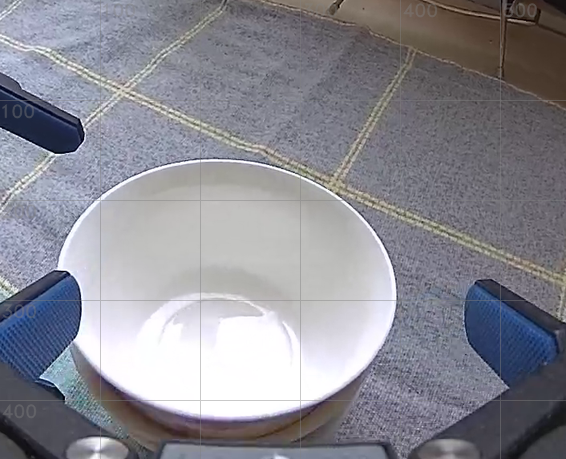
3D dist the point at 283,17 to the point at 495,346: 38 centimetres
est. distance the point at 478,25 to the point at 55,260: 38 centimetres
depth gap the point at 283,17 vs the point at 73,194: 12 centimetres
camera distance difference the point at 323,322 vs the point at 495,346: 10 centimetres
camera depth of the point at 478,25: 47 centimetres
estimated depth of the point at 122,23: 41 centimetres
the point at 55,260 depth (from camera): 29 centimetres
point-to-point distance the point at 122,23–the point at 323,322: 30 centimetres
